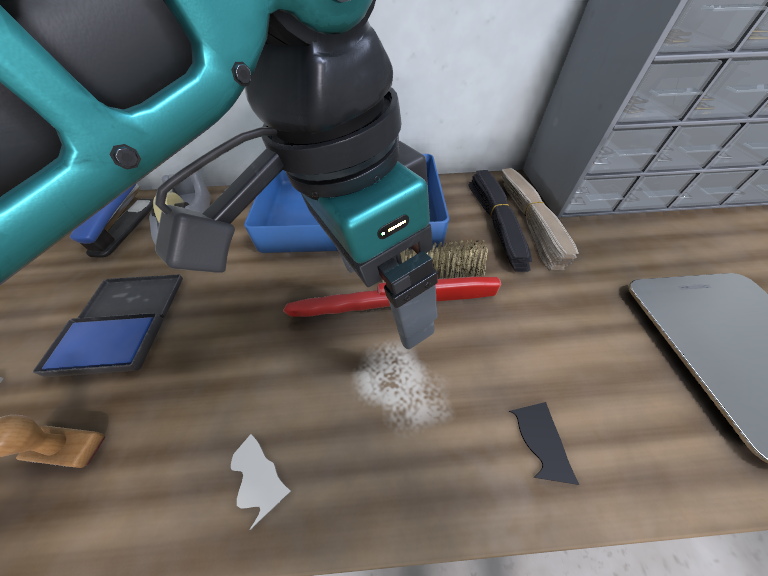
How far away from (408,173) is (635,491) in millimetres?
344

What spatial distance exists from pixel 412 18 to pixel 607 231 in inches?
17.46

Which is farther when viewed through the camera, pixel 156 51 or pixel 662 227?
pixel 662 227

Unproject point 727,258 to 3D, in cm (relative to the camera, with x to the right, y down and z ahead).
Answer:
(52.1, -4.5, 43.2)

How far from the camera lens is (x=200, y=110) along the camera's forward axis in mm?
81

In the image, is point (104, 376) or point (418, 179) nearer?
point (418, 179)

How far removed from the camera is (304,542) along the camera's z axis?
241 millimetres

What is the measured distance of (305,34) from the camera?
0.095 meters

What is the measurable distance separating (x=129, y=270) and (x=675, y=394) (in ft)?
2.401

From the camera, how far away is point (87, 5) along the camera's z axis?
64 mm

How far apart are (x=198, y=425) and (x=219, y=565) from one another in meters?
0.121

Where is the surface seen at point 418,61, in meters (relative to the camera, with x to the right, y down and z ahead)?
(0.053, -0.351, 0.442)

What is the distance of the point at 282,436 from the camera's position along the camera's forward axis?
0.291m

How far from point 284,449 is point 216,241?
0.241 m

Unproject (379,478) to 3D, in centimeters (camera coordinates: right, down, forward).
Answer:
(-0.4, 17.9, 26.8)

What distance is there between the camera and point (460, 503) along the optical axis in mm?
256

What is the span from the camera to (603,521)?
9.70 inches

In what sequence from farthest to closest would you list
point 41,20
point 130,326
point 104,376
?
point 130,326 > point 104,376 > point 41,20

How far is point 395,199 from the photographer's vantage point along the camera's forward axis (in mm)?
137

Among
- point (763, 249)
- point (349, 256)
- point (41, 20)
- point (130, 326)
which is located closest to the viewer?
point (41, 20)

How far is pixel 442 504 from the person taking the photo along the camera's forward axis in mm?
255

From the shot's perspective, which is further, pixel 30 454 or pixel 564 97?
pixel 564 97

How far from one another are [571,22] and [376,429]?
0.618 meters
